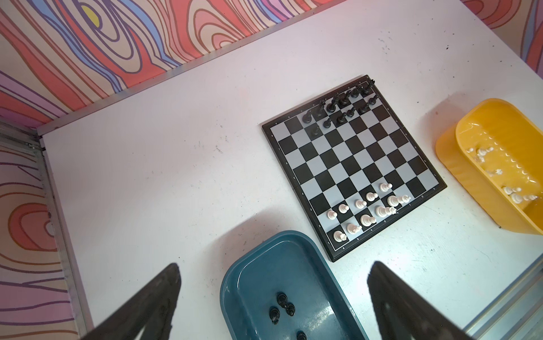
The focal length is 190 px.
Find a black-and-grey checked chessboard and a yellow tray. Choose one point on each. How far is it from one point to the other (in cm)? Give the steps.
Black-and-grey checked chessboard: at (361, 153), depth: about 39.8 cm
Yellow tray: at (495, 125), depth: about 41.8 cm
Difference across the image: about 31.2 cm
Depth difference = 41.8 - 39.8 = 2.0 cm
Straight-line distance = sqrt(difference across the image^2 + depth difference^2) = sqrt(31.2^2 + 2.0^2) = 31.3 cm
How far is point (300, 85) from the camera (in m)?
0.457
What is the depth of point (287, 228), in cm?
36.9
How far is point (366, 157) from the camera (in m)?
0.396
